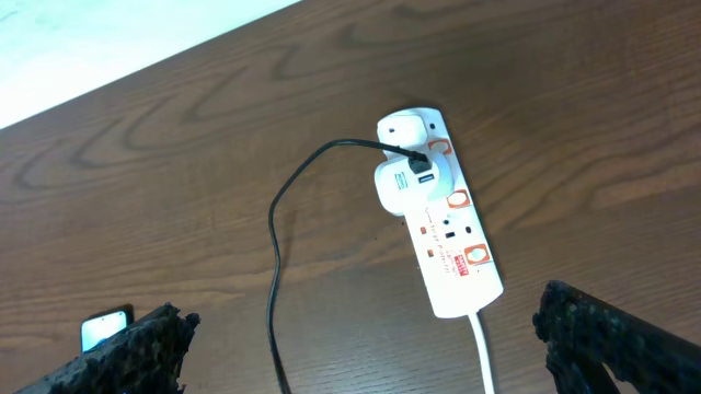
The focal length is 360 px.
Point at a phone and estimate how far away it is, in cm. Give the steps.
Pixel: (105, 323)
Edges: (81, 339), (131, 307)
Apparent span = √((131 − 81)² + (339 − 307)²) = 59 px
Real span ≈ 7.6 cm
Depth = focal length × real span / apparent span = 360 × 7.6 / 59 = 46.4 cm
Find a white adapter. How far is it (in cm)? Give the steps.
Pixel: (422, 189)
Edges: (419, 261), (484, 237)
Apparent span = √((484 − 419)² + (261 − 237)²) = 69 px
Real span ≈ 6.5 cm
Depth = focal length × real span / apparent span = 360 × 6.5 / 69 = 33.9 cm
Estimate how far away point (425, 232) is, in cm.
34.0
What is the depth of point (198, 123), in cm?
47.3
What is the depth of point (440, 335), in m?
0.341
